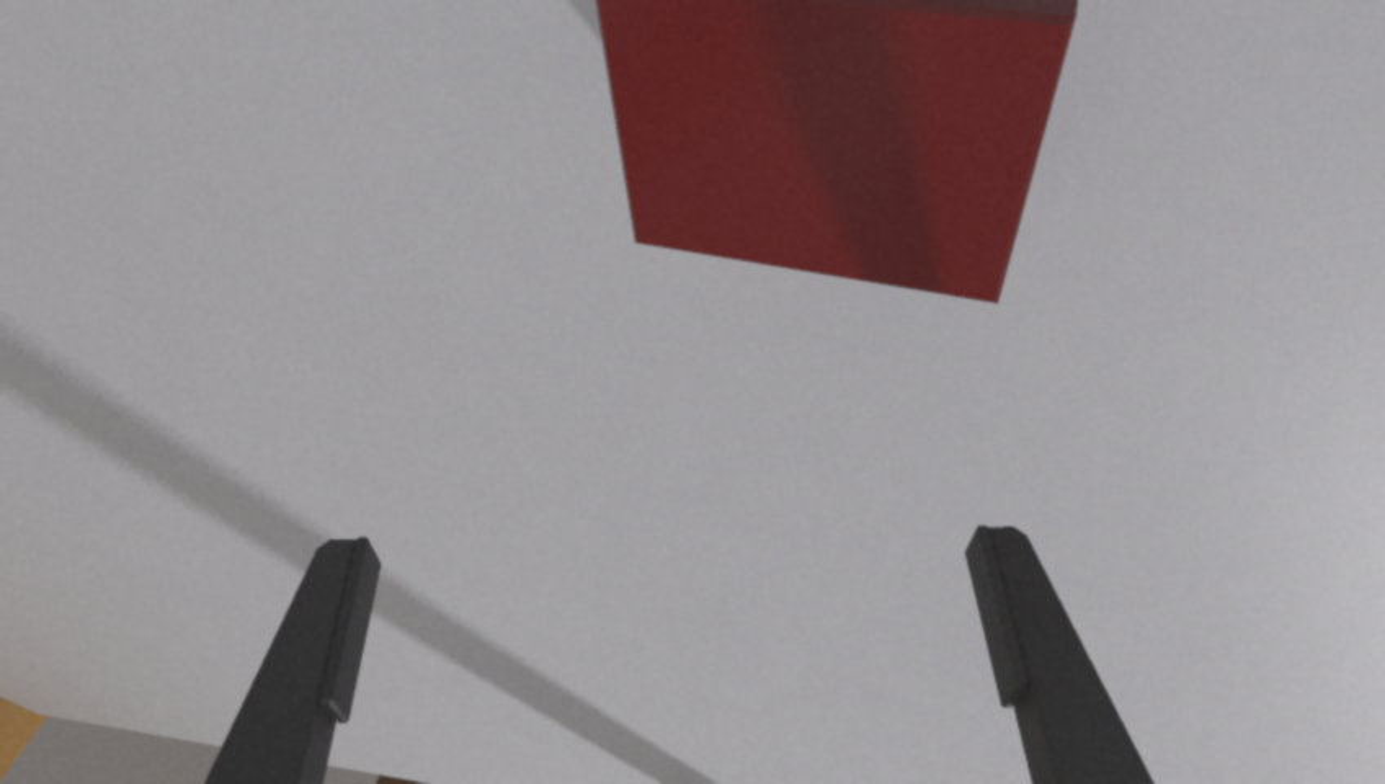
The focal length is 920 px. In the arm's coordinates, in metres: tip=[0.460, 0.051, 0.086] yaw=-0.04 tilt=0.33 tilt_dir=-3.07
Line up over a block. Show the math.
Block: at (837, 131)
Where the gripper would land: (775, 269)
Gap right in the image ≈ 0.009 m
Gap up in the image ≈ 0.047 m
Image right, in the arm's axes = (cos(yaw), sin(yaw)) = (cos(-0.04), sin(-0.04)) = (0.999, -0.040)
Image up, in the arm's axes = (-sin(yaw), cos(yaw)) = (0.040, 0.999)
Move = gap right × image right + gap up × image up = 0.009 × (0.999, -0.040) + 0.047 × (0.040, 0.999) = (0.011, 0.047) m
Goal = tip + move = (0.460, 0.051) + (0.011, 0.047) = (0.471, 0.098) m
Length of the move = √(0.011² + 0.047²) = 0.048 m
Lined up before the move (within 0.02 m)? 0.048 ≥ 0.02, so no
